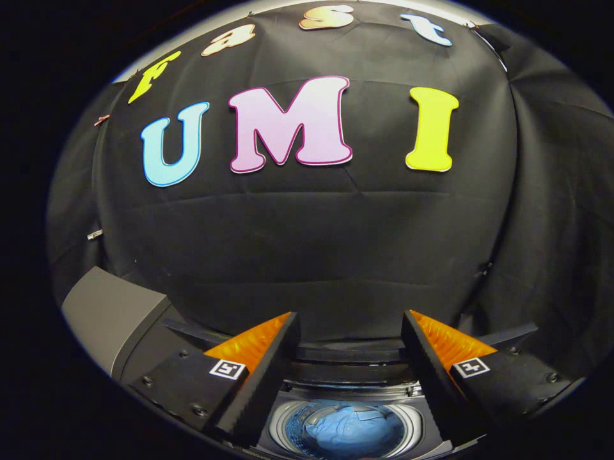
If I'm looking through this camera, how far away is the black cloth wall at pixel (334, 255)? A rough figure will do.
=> 68cm.
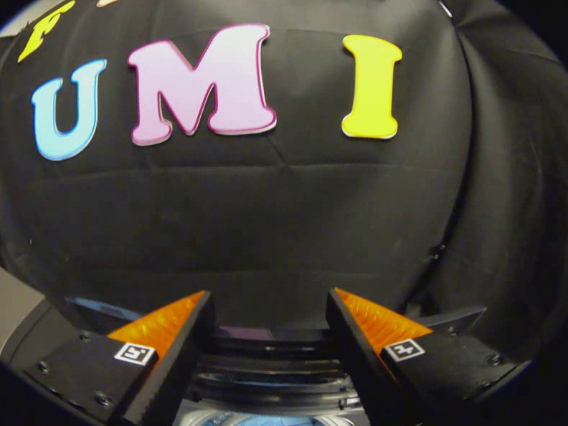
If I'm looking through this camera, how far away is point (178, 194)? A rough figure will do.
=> 56cm.
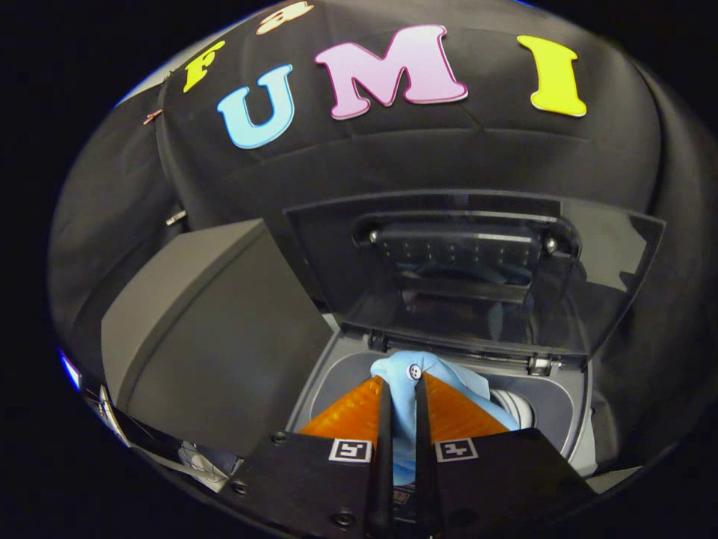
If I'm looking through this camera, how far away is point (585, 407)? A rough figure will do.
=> 13cm.
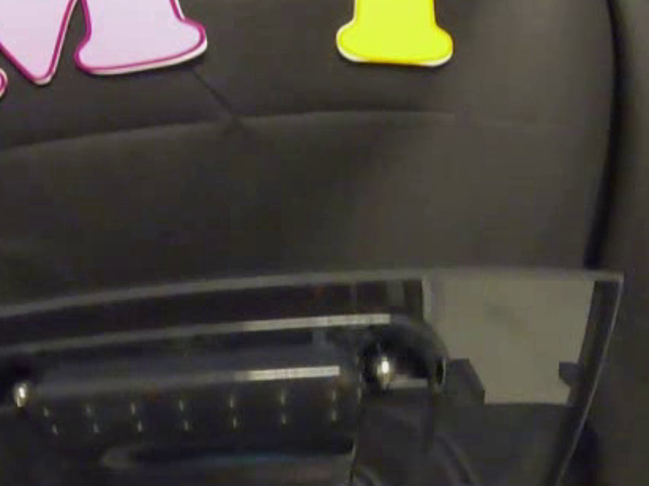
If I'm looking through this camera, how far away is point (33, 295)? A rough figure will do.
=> 64cm.
